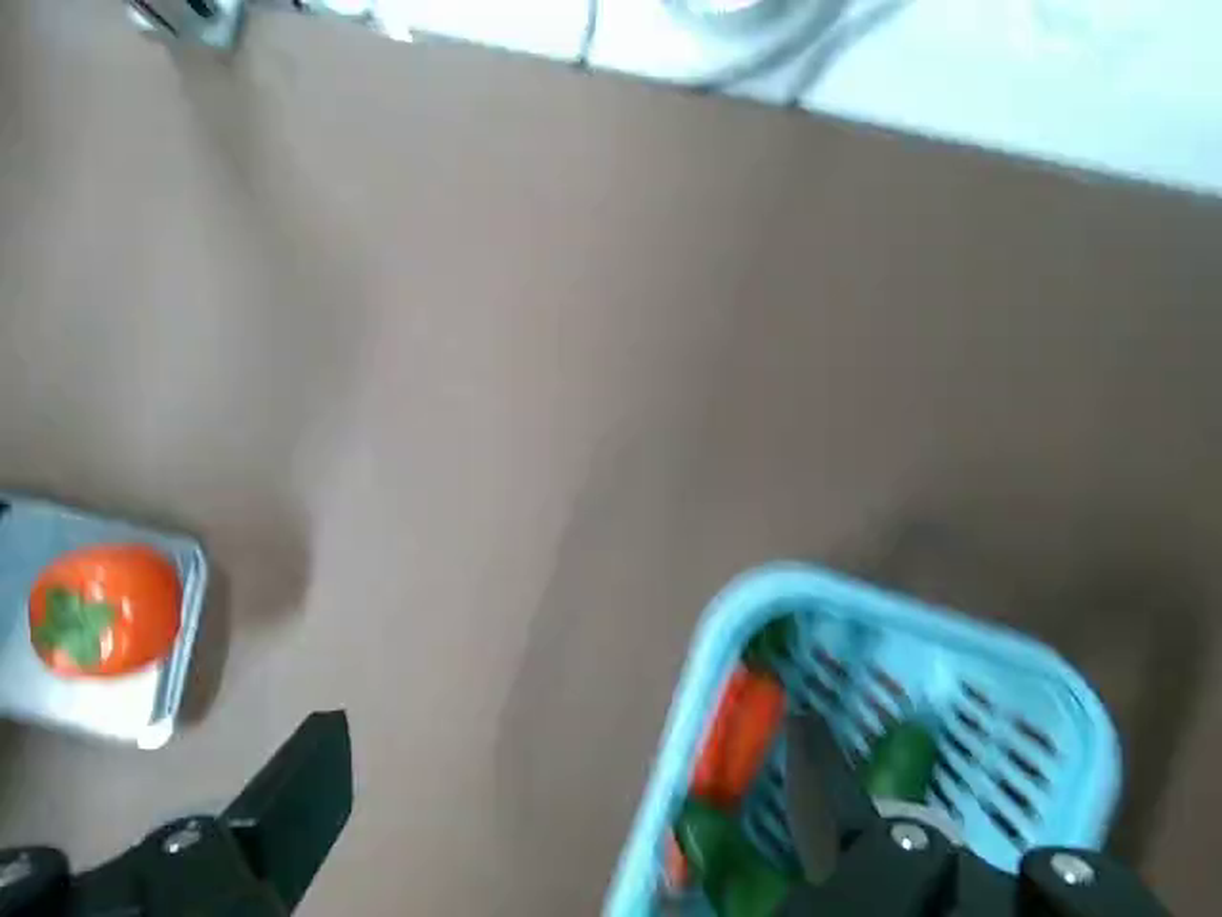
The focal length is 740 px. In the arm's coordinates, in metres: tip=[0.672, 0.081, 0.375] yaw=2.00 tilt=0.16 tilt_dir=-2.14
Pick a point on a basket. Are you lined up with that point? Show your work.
Basket: at (1028, 746)
Spot straight below the gripper: (650, 551)
Gap right in the image: about 0.202 m
Gap up in the image: about -0.094 m
Image right, in the arm's axes = (cos(yaw), sin(yaw)) = (cos(2.00), sin(2.00)) = (-0.416, 0.909)
Image up, in the arm's axes = (-sin(yaw), cos(yaw)) = (-0.909, -0.416)
Move = gap right * image right + gap up * image up = 0.202 * (-0.416, 0.909) + (-0.094) * (-0.909, -0.416) = (0.001, 0.223) m
Goal = tip + move = (0.672, 0.081) + (0.001, 0.223) = (0.673, 0.304) m
Length of the move = sqrt(0.001^2 + 0.223^2) = 0.223 m
Lined up (within 0.02 m)? 0.223 >= 0.02, so no
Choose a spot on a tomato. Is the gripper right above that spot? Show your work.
Tomato: at (107, 600)
Spot straight below the gripper: (650, 551)
Gap right in the image: about -0.325 m
Gap up in the image: about -0.020 m
Image right, in the arm's axes = (cos(yaw), sin(yaw)) = (cos(2.00), sin(2.00)) = (-0.416, 0.909)
Image up, in the arm's axes = (-sin(yaw), cos(yaw)) = (-0.909, -0.416)
Move = gap right * image right + gap up * image up = -0.325 * (-0.416, 0.909) + (-0.020) * (-0.909, -0.416) = (0.153, -0.287) m
Goal = tip + move = (0.672, 0.081) + (0.153, -0.287) = (0.825, -0.206) m
Length of the move = sqrt(0.153^2 + (-0.287)^2) = 0.325 m
Lined up (within 0.02 m)? 0.325 >= 0.02, so no
